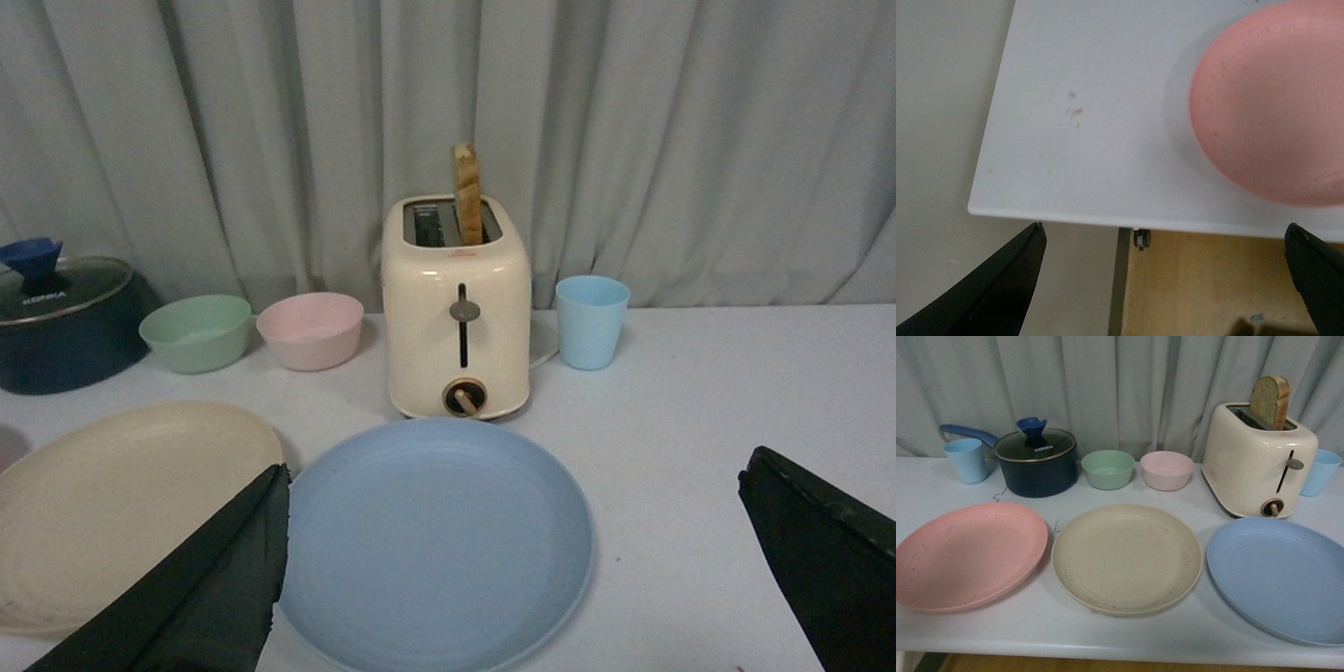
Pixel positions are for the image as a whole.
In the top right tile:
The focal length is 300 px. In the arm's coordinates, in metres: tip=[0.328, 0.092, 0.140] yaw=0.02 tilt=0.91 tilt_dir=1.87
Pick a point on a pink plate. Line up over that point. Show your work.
Pink plate: at (1287, 100)
Where the gripper would land: (1227, 265)
Error right in the picture ≈ 0.095 m
Error up in the picture ≈ 0.159 m
Picture right, in the arm's axes = (cos(yaw), sin(yaw)) = (cos(0.02), sin(0.02)) = (1.000, 0.020)
Picture up, in the arm's axes = (-sin(yaw), cos(yaw)) = (-0.020, 1.000)
Move = error right × picture right + error up × picture up = 0.095 × (1.000, 0.020) + 0.159 × (-0.020, 1.000) = (0.092, 0.161) m
Target = tip + move = (0.328, 0.092) + (0.092, 0.161) = (0.420, 0.253) m
Distance to move = √(0.092² + 0.161²) = 0.185 m
Lined up to begin with (within 0.02 m)? 0.185 ≥ 0.02, so no
